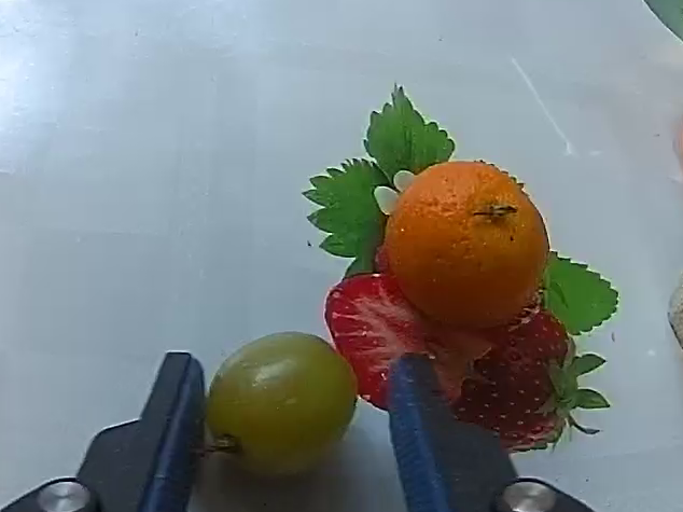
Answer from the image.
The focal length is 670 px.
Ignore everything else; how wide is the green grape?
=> approx. 0.025 m
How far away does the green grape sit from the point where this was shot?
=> approx. 0.108 m
